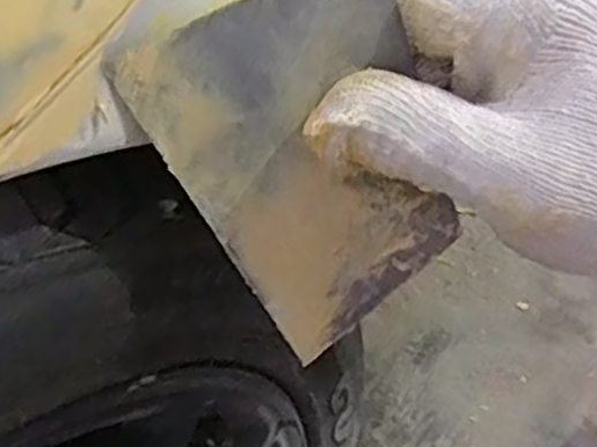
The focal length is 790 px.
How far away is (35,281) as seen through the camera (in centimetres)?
19.6

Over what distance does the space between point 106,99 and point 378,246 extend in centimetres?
11.7

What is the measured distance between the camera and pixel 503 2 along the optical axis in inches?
8.24

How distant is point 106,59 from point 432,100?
89 mm

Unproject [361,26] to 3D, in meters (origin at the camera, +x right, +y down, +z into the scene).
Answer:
(0.017, -0.053, 0.209)

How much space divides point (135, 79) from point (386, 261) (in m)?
0.123

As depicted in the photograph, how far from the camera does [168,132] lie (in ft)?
0.636

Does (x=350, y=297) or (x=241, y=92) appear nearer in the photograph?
(x=241, y=92)

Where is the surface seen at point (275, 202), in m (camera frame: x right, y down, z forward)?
(-0.006, -0.006, 0.226)

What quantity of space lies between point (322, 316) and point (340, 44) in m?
0.100

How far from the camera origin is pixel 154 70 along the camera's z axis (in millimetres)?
182

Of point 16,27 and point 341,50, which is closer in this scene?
point 16,27

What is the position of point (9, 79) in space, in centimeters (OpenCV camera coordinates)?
(-5.5, -2.8, 15.6)

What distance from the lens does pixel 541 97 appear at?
21.1 cm

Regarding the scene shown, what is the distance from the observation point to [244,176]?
0.216 meters

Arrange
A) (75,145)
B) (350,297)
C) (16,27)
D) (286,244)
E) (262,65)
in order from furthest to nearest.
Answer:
(350,297) > (286,244) > (262,65) > (75,145) > (16,27)

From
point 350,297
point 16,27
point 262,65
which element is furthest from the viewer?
point 350,297

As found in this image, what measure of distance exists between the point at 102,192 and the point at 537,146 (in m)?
0.116

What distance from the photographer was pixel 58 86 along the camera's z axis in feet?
0.549

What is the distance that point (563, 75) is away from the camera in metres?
0.210

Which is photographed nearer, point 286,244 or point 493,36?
point 493,36

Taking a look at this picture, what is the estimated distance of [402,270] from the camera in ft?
0.915
